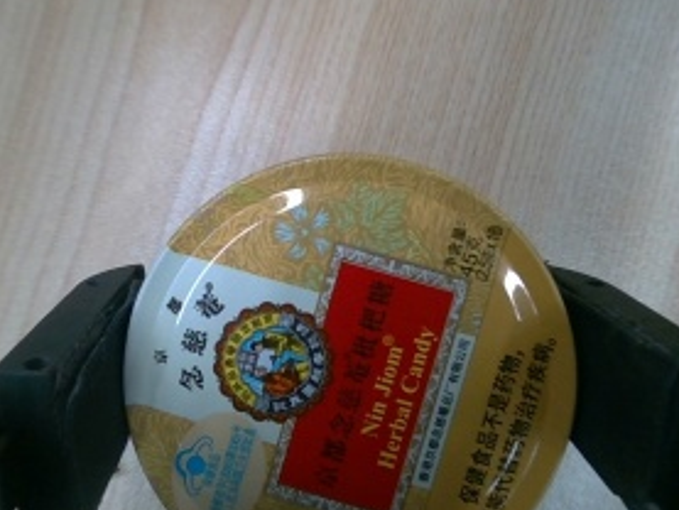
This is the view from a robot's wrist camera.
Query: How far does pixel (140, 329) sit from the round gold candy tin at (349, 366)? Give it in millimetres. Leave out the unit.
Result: 31
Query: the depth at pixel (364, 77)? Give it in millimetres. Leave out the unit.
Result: 116
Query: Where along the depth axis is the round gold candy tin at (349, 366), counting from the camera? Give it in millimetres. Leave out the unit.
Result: 77
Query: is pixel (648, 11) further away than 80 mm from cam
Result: Yes.
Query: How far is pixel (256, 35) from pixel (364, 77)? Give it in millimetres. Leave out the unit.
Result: 25
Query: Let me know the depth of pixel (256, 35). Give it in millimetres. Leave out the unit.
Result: 114
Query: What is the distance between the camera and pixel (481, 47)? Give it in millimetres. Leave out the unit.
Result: 119
